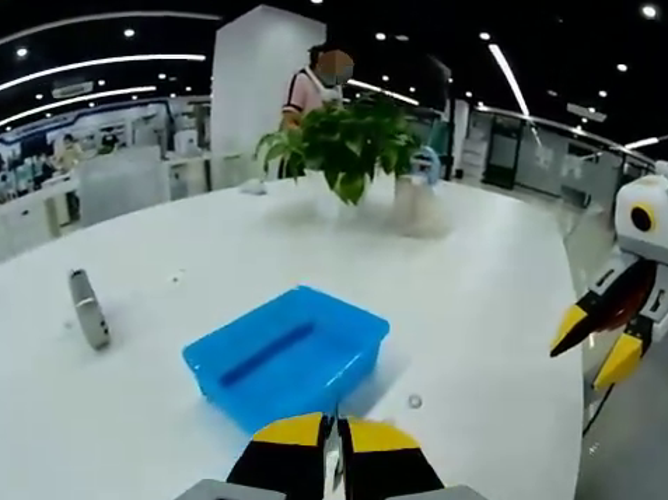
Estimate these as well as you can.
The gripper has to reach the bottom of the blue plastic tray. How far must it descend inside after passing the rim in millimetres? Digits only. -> 50
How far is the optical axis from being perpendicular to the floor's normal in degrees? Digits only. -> 23
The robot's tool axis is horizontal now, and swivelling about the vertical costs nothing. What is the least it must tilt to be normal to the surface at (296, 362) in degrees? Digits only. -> 89
